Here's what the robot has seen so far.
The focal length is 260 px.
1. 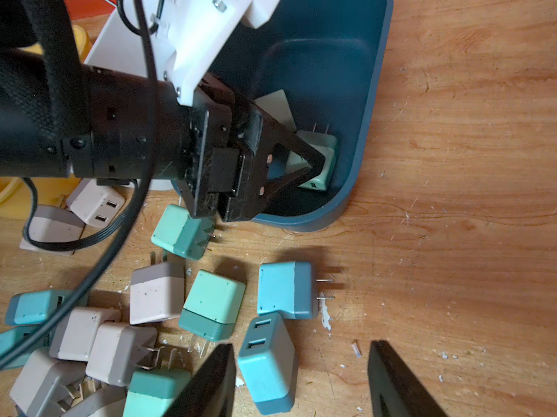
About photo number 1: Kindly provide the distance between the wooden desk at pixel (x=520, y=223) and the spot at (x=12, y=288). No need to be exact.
528 mm

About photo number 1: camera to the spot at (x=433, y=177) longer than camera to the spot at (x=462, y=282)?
yes

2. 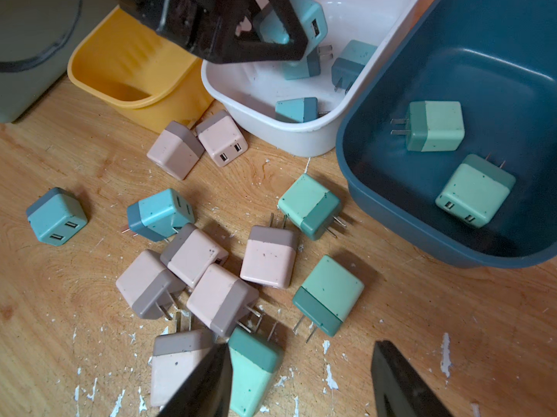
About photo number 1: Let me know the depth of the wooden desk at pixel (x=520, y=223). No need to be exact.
192 mm

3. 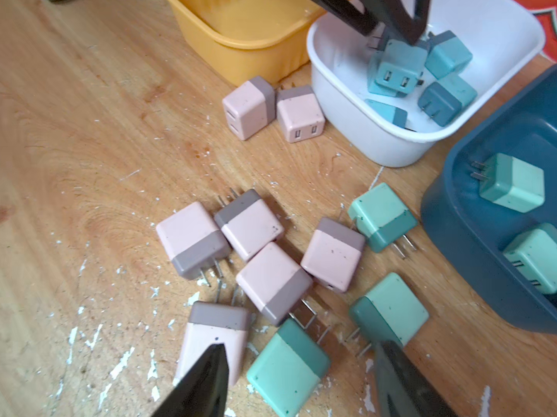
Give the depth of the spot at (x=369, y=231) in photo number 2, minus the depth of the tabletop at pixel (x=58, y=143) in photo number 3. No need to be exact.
-36 mm

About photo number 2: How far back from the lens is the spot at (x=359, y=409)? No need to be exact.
190 mm

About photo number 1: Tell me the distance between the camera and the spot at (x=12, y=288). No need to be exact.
333 mm

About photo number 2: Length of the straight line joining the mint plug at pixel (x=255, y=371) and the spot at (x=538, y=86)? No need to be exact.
368 mm

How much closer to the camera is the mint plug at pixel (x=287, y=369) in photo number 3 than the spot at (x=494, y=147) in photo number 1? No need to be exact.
43 mm

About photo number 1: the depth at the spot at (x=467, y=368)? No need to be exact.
174 mm

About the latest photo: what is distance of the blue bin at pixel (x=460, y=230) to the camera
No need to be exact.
178 mm

